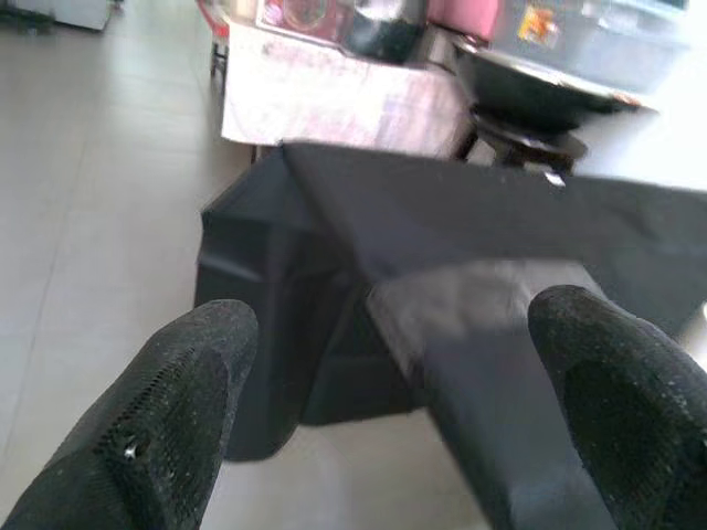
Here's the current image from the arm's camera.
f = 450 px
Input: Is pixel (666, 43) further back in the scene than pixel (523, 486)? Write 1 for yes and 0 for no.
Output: 1
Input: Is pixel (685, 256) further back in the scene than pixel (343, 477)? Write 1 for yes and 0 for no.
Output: 0
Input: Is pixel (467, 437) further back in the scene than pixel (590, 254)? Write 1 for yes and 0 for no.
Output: 0
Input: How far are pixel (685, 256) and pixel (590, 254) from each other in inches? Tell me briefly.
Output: ~5.4 in
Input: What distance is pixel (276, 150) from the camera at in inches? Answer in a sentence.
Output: That's 16.5 in.
